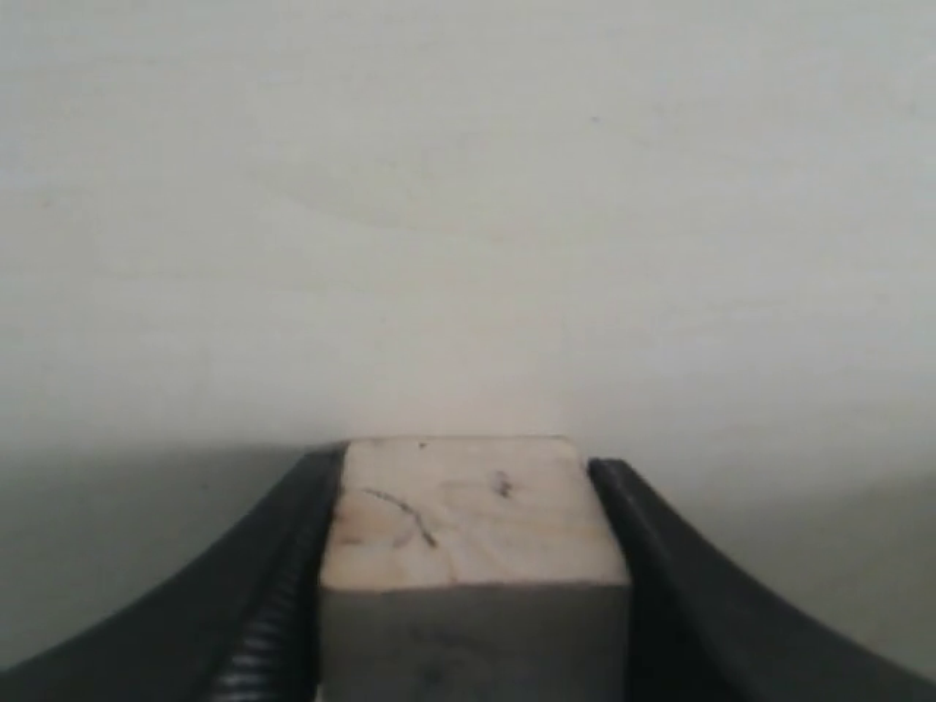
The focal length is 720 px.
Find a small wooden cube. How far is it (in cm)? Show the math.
Location: (476, 584)
Edge pixels: (322, 569), (625, 569)
Size in pixels = 625 - 322 = 303 px
True size ~ 3.5 cm
Depth = focal length * true size / size in pixels = 720 * 3.5 / 303 = 8.3 cm
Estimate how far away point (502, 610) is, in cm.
8.4
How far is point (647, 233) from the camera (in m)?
0.119
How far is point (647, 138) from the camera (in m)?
0.114
